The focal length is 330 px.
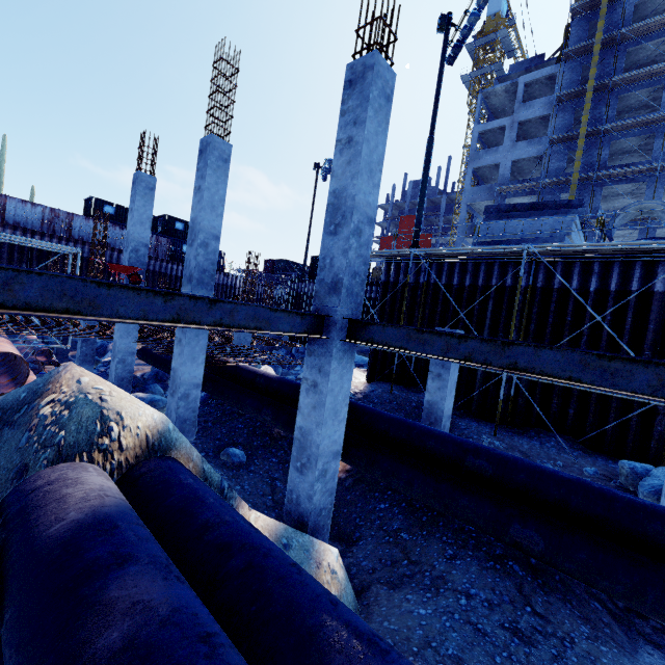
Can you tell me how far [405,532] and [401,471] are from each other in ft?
4.26

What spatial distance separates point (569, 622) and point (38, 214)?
3662cm

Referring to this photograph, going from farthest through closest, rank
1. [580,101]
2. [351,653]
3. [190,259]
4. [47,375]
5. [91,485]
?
1. [580,101]
2. [190,259]
3. [47,375]
4. [91,485]
5. [351,653]

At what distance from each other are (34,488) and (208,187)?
24.7ft

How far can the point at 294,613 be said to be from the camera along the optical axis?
2396 mm

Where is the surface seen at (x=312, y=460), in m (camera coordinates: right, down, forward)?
(-0.33, 2.10, 5.43)

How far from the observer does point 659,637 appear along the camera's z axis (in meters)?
4.82

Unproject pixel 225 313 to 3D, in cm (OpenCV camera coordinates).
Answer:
(-131, -24, 410)

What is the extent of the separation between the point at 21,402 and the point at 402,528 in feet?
22.7

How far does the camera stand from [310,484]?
17.8 ft

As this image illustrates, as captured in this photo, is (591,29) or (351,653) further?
(591,29)

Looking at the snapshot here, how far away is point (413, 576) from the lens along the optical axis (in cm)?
571

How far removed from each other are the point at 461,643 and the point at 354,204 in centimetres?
627

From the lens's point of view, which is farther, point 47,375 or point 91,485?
point 47,375

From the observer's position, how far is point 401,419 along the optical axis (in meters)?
7.31

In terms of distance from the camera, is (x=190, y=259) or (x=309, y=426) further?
(x=190, y=259)

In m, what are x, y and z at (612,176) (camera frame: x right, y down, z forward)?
(24.25, -13.54, 28.80)

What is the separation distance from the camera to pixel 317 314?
16.7ft

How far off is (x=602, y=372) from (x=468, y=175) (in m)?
40.9

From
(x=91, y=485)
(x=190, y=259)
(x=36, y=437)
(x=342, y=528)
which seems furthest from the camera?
(x=190, y=259)

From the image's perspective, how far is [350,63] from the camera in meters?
5.45

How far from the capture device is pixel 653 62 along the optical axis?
3069 centimetres

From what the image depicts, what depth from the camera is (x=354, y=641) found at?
223 centimetres
